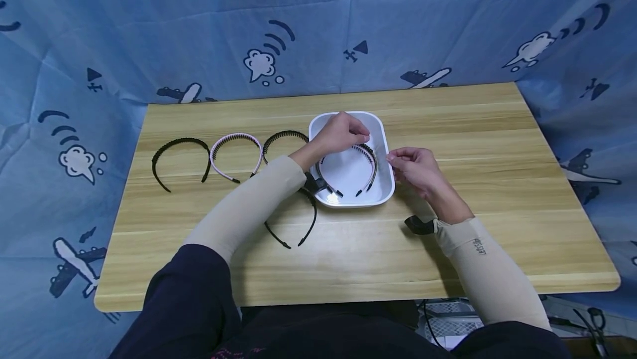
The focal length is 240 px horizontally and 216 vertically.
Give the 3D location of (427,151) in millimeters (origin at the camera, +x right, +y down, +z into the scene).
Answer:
(223, -58, 449)

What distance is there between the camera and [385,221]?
0.51 metres

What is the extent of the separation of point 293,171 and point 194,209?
0.28 m

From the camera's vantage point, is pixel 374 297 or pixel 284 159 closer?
pixel 284 159

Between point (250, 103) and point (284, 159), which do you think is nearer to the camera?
point (284, 159)

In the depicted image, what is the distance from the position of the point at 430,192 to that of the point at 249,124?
453 mm

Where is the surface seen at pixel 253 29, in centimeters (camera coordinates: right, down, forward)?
(-11.3, -33.5, 48.2)

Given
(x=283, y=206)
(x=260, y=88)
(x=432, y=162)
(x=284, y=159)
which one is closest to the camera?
(x=284, y=159)

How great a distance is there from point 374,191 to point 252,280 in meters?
0.32

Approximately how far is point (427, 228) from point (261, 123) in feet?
1.52

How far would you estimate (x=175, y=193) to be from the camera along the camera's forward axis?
54.9 centimetres

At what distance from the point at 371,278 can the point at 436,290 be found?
12.2 cm

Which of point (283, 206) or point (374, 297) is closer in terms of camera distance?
point (374, 297)

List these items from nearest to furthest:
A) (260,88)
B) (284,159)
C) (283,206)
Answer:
(284,159) < (283,206) < (260,88)

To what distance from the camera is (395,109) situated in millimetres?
621

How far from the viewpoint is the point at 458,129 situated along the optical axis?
582mm

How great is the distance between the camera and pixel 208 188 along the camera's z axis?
0.55 meters

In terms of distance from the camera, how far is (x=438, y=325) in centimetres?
61.0

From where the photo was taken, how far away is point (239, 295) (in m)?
0.45

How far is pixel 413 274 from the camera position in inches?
17.94

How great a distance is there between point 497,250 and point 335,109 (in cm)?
47.8

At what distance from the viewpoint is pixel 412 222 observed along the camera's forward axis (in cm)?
44.8

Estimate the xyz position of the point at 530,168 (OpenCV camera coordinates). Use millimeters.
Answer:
(487, -27, 522)
